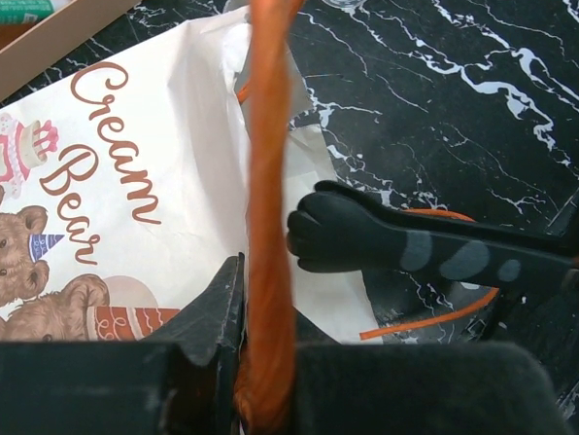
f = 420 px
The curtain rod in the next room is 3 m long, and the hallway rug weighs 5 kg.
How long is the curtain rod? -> The curtain rod is 3 m long.
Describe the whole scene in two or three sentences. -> A white paper bag printed with the words "Cream Bear" and cartoon bears lies on a black surface with white marble-like veins. A blurry orange strip runs up the middle of the view, and a black paw-shaped object with grey marks reaches in from the right. Dark gripper parts fill the bottom edge, and part of a cardboard box shows in the top left corner.
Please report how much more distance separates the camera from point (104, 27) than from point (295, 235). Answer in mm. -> Approximately 164 millimetres.
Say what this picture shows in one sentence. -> It shows a close view from a gripper over a black marbled surface, with a white bag printed with bears, an orange strip and a black paw-shaped object.
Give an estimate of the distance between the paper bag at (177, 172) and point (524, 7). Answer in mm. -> Approximately 391 millimetres.
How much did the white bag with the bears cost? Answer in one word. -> Unknown
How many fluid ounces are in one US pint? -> There are 16 US fluid ounces in one US pint.
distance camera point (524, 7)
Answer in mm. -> Approximately 396 millimetres.
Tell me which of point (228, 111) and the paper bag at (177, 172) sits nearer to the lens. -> Point (228, 111).
